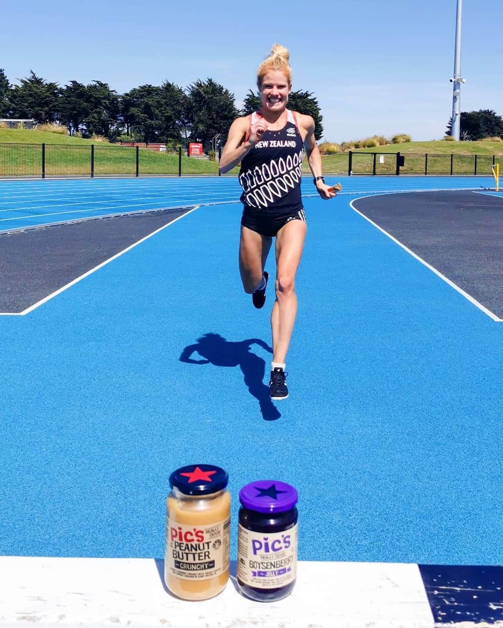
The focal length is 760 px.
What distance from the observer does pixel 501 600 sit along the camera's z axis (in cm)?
248

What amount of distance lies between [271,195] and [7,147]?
49569 mm

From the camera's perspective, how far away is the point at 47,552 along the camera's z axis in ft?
10.7

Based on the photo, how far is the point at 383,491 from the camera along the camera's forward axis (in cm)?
395

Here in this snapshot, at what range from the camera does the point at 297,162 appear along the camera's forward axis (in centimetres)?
533

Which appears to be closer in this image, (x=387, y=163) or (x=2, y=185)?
(x=2, y=185)

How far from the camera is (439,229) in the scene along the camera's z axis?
18391 mm

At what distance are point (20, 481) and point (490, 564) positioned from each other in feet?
7.85

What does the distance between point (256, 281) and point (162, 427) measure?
154 centimetres

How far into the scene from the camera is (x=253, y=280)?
5848 millimetres

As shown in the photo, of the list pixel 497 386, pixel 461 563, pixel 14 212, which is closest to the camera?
pixel 461 563

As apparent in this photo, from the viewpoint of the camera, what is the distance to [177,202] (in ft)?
88.6

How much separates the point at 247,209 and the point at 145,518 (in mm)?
2623

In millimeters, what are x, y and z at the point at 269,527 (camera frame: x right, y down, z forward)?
(62, 716, 2527)

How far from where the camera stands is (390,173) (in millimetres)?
54594

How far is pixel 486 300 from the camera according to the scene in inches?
370

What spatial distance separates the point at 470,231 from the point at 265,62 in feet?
45.0

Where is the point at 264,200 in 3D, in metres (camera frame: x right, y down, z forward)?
(0.09, -0.80, 5.33)

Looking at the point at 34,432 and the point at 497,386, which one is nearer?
the point at 34,432

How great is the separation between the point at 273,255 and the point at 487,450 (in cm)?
951

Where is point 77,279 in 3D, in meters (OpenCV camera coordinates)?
(-2.48, -0.50, 10.72)

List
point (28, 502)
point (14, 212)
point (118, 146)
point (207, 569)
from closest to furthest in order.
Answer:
point (207, 569) < point (28, 502) < point (14, 212) < point (118, 146)

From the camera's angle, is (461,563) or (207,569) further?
(461,563)
